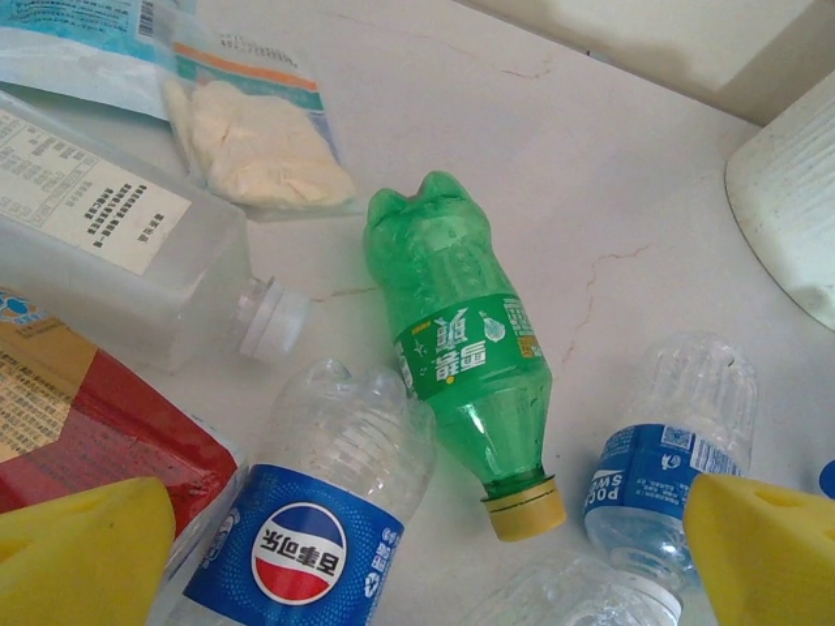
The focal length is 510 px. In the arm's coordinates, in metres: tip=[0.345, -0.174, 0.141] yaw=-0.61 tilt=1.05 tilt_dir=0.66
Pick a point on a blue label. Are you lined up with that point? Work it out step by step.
Blue label: at (300, 554)
Spot straight below the gripper: (319, 541)
Offset right in the image ≈ -0.005 m
Offset up in the image ≈ -0.003 m
Image right, in the arm's axes = (cos(yaw), sin(yaw)) = (cos(-0.61), sin(-0.61)) = (0.820, -0.573)
Image up, in the arm's axes = (-sin(yaw), cos(yaw)) = (0.573, 0.820)
Move = offset right × image right + offset up × image up = -0.005 × (0.820, -0.573) + (-0.003) × (0.573, 0.820) = (-0.006, 0.000) m
Goal = tip + move = (0.345, -0.174) + (-0.006, 0.000) = (0.339, -0.174) m
Length of the move = √((-0.006)² + 0.000²) = 0.006 m
Lined up (within 0.02 m)? 0.006 < 0.02, so yes
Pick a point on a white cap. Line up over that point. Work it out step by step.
White cap: at (274, 331)
Spot straight below the gripper: (319, 541)
Offset right in the image ≈ -0.019 m
Offset up in the image ≈ 0.071 m
Image right, in the arm's axes = (cos(yaw), sin(yaw)) = (cos(-0.61), sin(-0.61)) = (0.820, -0.573)
Image up, in the arm's axes = (-sin(yaw), cos(yaw)) = (0.573, 0.820)
Move = offset right × image right + offset up × image up = -0.019 × (0.820, -0.573) + 0.071 × (0.573, 0.820) = (0.025, 0.069) m
Goal = tip + move = (0.345, -0.174) + (0.025, 0.069) = (0.370, -0.105) m
Length of the move = √(0.025² + 0.069²) = 0.073 m
Lined up already (within 0.02 m)? 0.073 ≥ 0.02, so no
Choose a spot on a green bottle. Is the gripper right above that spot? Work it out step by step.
Green bottle: at (471, 359)
Spot straight below the gripper: (319, 541)
Offset right in the image ≈ 0.054 m
Offset up in the image ≈ 0.067 m
Image right, in the arm's axes = (cos(yaw), sin(yaw)) = (cos(-0.61), sin(-0.61)) = (0.820, -0.573)
Image up, in the arm's axes = (-sin(yaw), cos(yaw)) = (0.573, 0.820)
Move = offset right × image right + offset up × image up = 0.054 × (0.820, -0.573) + 0.067 × (0.573, 0.820) = (0.083, 0.024) m
Goal = tip + move = (0.345, -0.174) + (0.083, 0.024) = (0.428, -0.150) m
Length of the move = √(0.083² + 0.024²) = 0.086 m
Lined up (within 0.02 m)? 0.086 ≥ 0.02, so no
